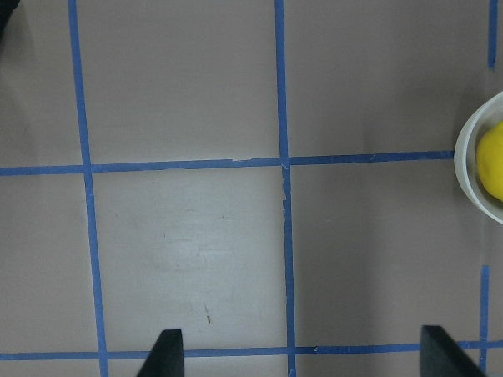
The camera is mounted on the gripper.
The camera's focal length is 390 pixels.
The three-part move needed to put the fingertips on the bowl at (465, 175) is 18.5 cm right, 5.2 cm up and 24.1 cm forward.
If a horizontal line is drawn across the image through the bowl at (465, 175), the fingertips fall below it.
